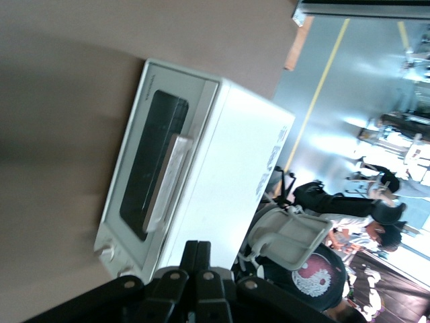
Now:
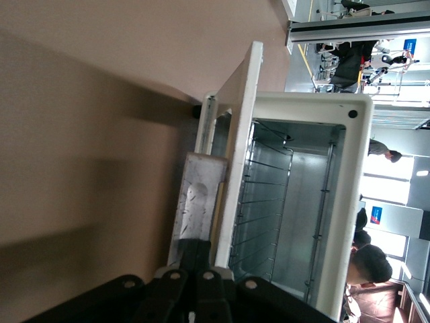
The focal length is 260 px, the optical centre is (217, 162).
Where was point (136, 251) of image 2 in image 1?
[85, 160]
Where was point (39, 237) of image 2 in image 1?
[10, 131]
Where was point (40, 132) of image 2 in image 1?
[9, 72]
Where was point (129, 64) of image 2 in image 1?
[79, 33]
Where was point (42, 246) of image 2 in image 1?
[12, 137]
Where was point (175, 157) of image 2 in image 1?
[124, 103]
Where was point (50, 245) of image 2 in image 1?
[17, 137]
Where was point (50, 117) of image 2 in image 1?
[16, 63]
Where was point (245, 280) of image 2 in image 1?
on the gripper
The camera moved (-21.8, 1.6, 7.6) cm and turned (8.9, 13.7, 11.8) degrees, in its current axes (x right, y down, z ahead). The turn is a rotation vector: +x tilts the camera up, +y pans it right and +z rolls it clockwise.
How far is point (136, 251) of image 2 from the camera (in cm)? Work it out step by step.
In image 1: (85, 160)
Lens distortion: small
Without the rotation = (85, 160) rotated by (-8.9, -13.7, -11.8) degrees = (-2, 244)
Disparity in x = -2 − 136 = -138 px
Pixels from centre = -2 − 217 = -219 px
Depth = (focal length × move right − pixels from centre × move ahead) ÷ disparity = (260 × (-21.8) − (-219) × 7.6) ÷ (-138) = (-5668 − (-1664.4)) ÷ (-138) = -4003.6 ÷ (-138) = 29.0 cm
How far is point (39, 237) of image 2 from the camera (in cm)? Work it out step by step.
In image 1: (10, 131)
Lens distortion: small
Without the rotation = (10, 131) rotated by (-8.9, -13.7, -11.8) degrees = (-119, 231)
Disparity in x = -119 − 39 = -158 px
Pixels from centre = -119 − 217 = -336 px
Depth = (focal length × move right − pixels from centre × move ahead) ÷ disparity = (260 × (-21.8) − (-336) × 7.6) ÷ (-158) = (-5668 − (-2553.6)) ÷ (-158) = -3114.4 ÷ (-158) = 19.7 cm
